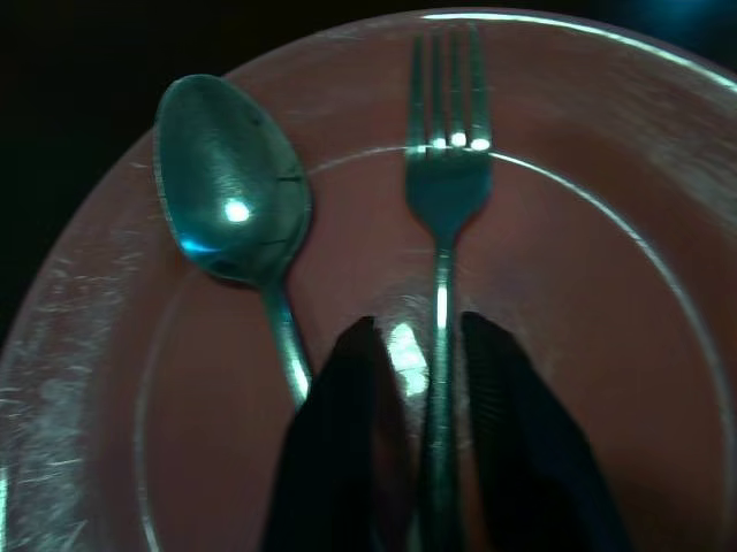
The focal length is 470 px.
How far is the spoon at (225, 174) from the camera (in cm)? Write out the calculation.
Real size ≈ 7.2 cm
Edge pixels: (182, 78), (302, 347)
Apparent size = √((302 − 182)² + (347 − 78)²) = 295 px
Distance = focal length × real size ÷ apparent size = 470 × 7.2 ÷ 295 = 11.5 cm
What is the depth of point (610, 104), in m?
0.104
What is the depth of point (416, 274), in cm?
11.9
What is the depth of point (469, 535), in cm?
8.5
